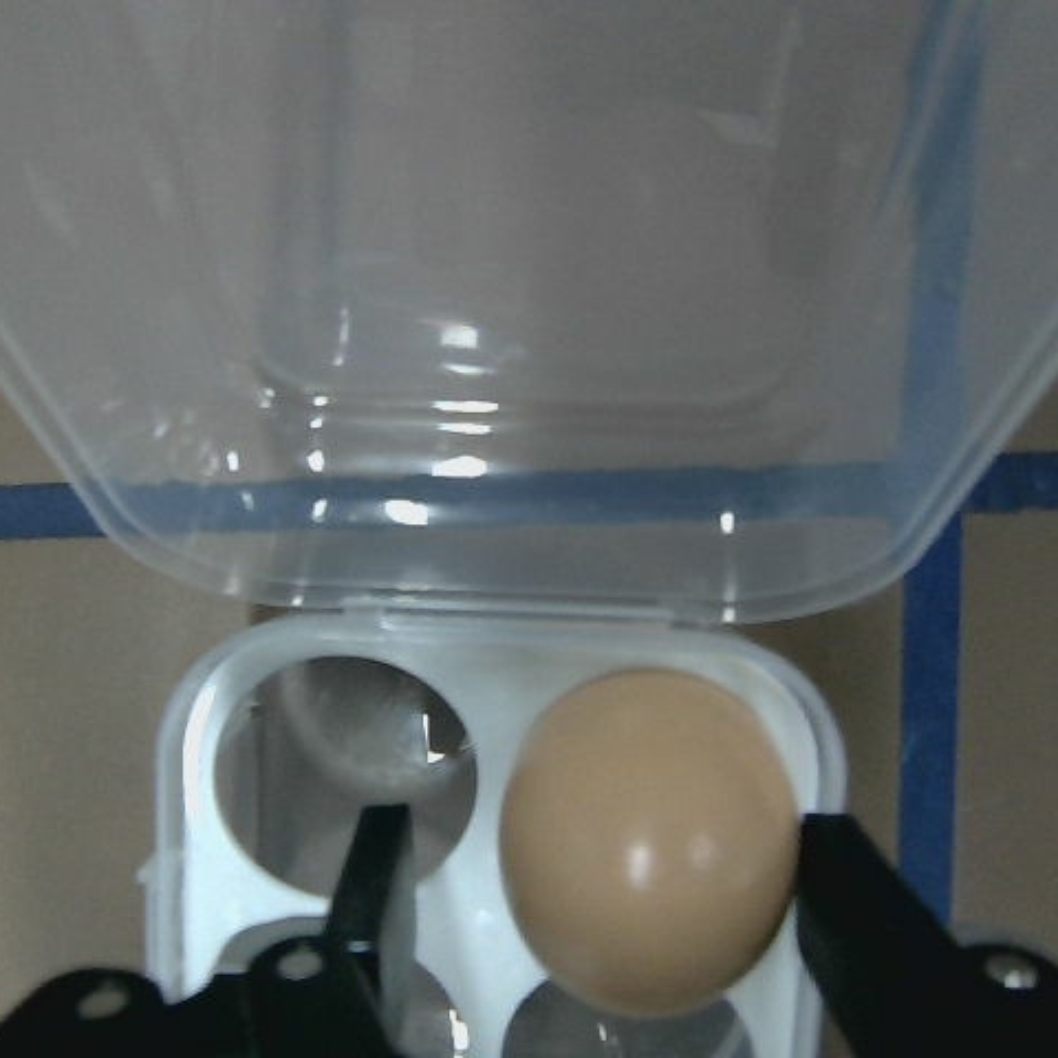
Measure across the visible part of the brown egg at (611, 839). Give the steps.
True size ≈ 3.8 cm
Endpoints: (499, 829), (797, 856)
Apparent size = √((797 − 499)² + (856 − 829)²) = 299 px
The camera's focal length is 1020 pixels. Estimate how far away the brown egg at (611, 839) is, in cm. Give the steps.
Depth = focal length × true size / apparent size = 1020 × 3.8 / 299 = 13.0 cm
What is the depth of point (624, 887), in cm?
12.3
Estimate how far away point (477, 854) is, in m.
0.155
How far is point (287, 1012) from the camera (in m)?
0.100
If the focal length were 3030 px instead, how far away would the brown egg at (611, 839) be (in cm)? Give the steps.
Depth = focal length × true size / apparent size = 3030 × 3.8 / 299 = 38.5 cm
